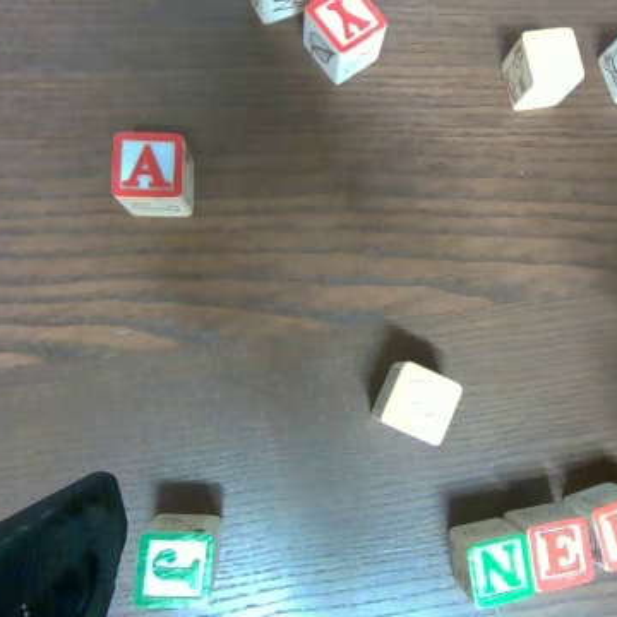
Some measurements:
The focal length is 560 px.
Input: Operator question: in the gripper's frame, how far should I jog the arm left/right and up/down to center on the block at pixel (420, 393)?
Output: right 1.6 centimeters; down 7.5 centimeters
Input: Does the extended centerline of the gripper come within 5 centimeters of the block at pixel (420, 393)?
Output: no
